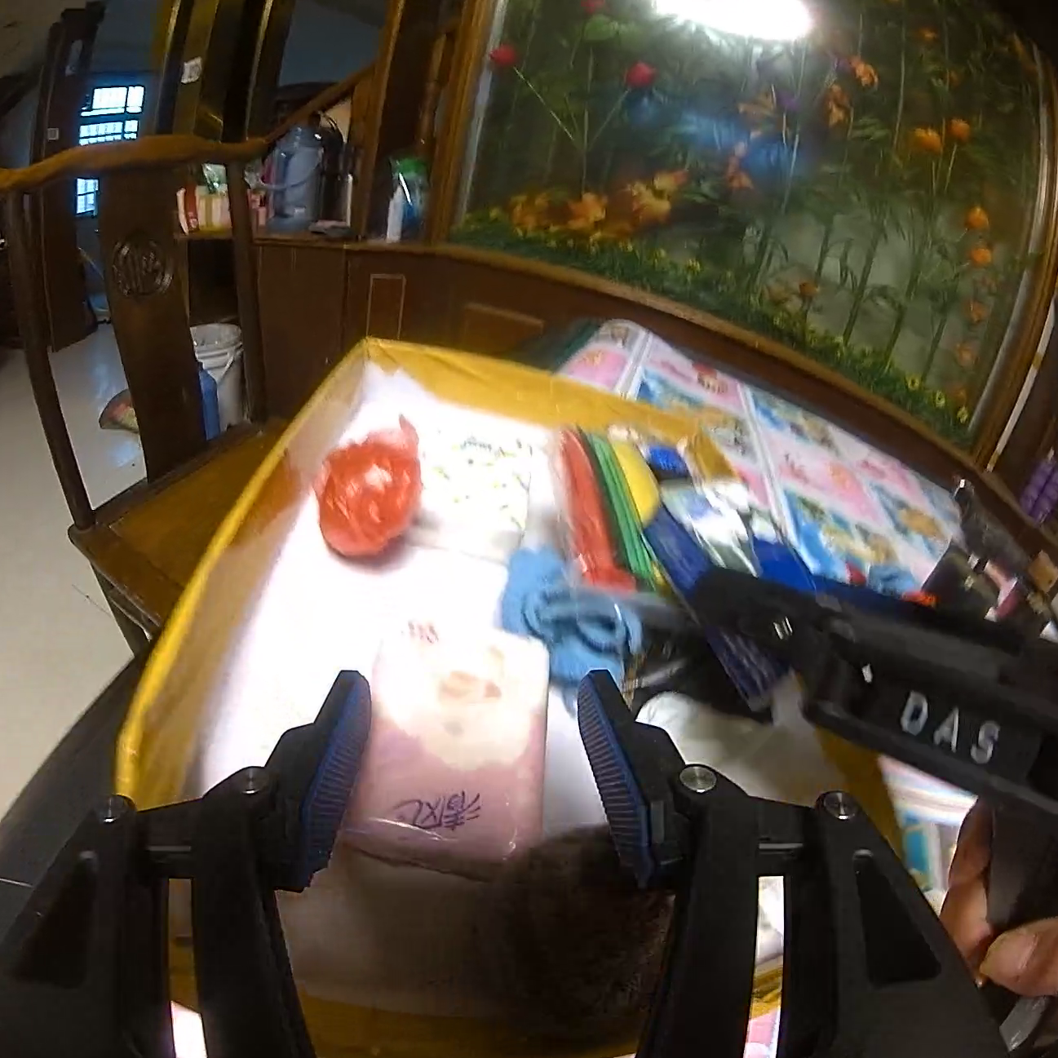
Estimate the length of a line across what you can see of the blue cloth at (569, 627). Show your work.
Physical span ≈ 5.0 cm
Edges: (507, 582), (624, 668)
Span in the image = √((624 - 507)² + (668 - 582)²) = 145 px
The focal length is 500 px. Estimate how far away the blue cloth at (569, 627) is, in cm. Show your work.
Depth = focal length × physical span / span in the image = 500 × 5.0 / 145 = 17.2 cm
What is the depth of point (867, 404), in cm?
102.2
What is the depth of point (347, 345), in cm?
139.2
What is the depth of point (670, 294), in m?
1.175
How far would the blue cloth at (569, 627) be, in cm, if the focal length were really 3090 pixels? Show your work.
Depth = focal length × physical span / span in the image = 3090 × 5.0 / 145 = 106.6 cm
